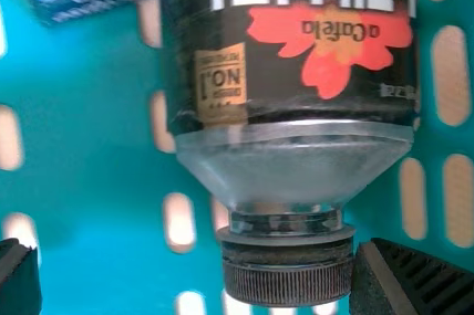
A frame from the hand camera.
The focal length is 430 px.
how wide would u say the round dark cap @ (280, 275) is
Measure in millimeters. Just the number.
16
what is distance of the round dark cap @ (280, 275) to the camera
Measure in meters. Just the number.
0.110
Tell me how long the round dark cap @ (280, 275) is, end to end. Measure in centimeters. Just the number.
3.5
